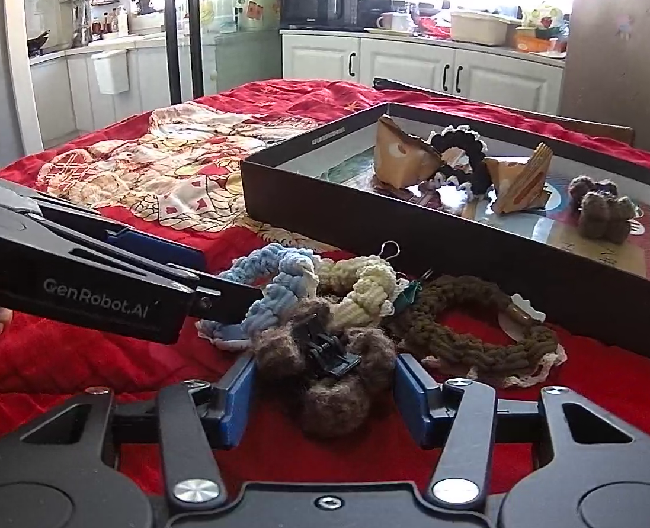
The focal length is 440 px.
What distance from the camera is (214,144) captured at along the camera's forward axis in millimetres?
439

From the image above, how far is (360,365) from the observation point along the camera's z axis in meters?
0.135

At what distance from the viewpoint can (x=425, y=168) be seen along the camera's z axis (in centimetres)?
31.2

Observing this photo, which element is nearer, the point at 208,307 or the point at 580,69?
the point at 208,307

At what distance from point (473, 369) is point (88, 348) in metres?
0.173

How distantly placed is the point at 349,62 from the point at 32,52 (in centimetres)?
294.8

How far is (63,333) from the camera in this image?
191 millimetres

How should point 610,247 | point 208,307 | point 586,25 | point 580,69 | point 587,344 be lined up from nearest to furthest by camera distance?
point 208,307 → point 587,344 → point 610,247 → point 586,25 → point 580,69

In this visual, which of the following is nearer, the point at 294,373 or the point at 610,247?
the point at 294,373

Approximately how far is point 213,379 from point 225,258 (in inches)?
3.72

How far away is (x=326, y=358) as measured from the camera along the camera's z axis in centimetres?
13.5

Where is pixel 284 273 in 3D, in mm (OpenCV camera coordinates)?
(-17, 4, 185)

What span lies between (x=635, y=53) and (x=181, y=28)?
177.7 centimetres

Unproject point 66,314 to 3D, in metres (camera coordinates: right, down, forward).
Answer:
(-0.077, 0.015, 0.115)

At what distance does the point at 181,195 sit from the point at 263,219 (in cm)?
7.6

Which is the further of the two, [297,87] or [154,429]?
[297,87]

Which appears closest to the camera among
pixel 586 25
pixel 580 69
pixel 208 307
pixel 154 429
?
pixel 154 429

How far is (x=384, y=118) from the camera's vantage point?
1.011ft

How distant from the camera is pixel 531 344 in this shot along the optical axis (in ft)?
0.556

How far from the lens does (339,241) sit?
0.861ft

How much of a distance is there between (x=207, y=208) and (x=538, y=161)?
23.6 centimetres

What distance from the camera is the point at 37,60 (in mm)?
2760

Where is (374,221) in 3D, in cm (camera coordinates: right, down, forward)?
(2.7, -2.4, 24.1)
